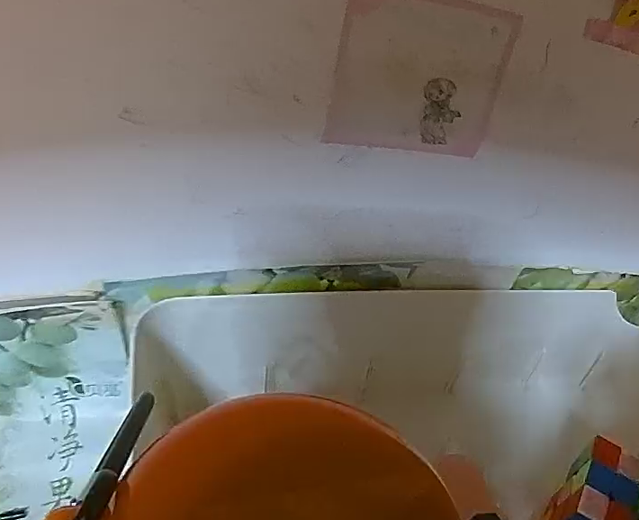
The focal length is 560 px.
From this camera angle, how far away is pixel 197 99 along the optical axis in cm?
19.5

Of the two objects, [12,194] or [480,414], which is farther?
[480,414]

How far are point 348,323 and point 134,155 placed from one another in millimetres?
139

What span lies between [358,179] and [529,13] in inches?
4.01

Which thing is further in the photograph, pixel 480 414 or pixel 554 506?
pixel 480 414

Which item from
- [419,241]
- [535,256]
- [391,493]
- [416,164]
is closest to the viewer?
[391,493]

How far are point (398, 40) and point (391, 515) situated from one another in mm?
167

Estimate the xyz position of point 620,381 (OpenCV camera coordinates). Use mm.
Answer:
(203, 71, 325)

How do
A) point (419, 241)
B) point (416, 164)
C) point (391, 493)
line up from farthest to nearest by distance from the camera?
1. point (419, 241)
2. point (416, 164)
3. point (391, 493)

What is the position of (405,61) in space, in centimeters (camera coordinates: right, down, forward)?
(3.3, -7.7, 20.1)

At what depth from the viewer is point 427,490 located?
0.094 m

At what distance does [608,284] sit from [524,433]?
0.108 meters

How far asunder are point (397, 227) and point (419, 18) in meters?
0.099

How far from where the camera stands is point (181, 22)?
0.175m

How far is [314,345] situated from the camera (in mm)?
289

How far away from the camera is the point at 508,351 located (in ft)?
1.060

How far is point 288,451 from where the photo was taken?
89mm

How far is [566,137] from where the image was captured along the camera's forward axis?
236 mm

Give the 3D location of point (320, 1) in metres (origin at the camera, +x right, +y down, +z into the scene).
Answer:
(0.002, -0.092, 0.180)

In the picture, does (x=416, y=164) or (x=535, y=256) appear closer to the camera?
(x=416, y=164)

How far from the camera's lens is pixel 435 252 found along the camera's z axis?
10.62 inches

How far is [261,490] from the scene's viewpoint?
8.4cm

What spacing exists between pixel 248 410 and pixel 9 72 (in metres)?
0.156
